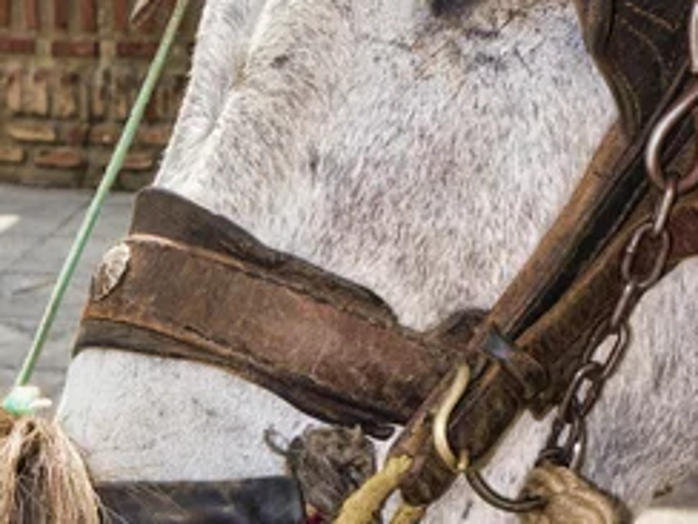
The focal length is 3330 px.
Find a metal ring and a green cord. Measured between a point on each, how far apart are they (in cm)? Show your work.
Metal ring: pixel (467, 459), depth ≈ 134.1 cm
Green cord: pixel (118, 156), depth ≈ 149.6 cm
Gap across the image ≈ 20.2 cm
Depth gap = 149.6 - 134.1 = 15.5 cm
Total distance = √(gap across the image² + depth gap²) = √(20.2² + 15.5²) = 25.5 cm
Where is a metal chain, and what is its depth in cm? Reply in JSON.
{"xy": [650, 233], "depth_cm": 132.9}
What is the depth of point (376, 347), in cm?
134.7
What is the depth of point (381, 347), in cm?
134.7
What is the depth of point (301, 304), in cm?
134.3
